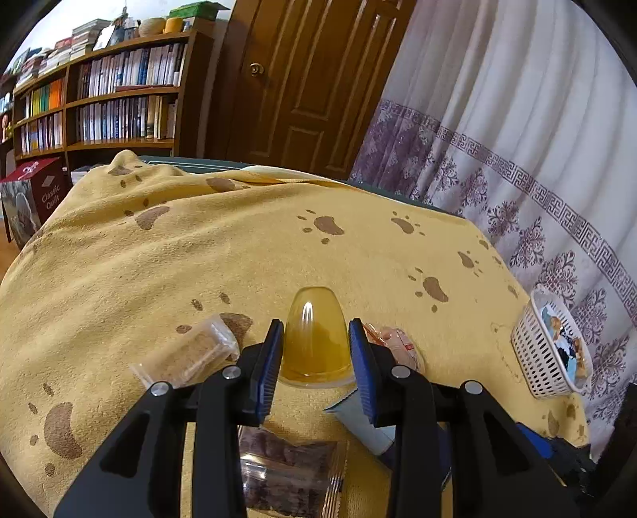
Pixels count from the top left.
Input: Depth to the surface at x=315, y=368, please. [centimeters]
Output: 10.9
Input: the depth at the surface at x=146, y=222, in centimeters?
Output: 21.0
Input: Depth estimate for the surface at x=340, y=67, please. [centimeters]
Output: 89.8
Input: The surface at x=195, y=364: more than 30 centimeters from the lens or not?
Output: Nope
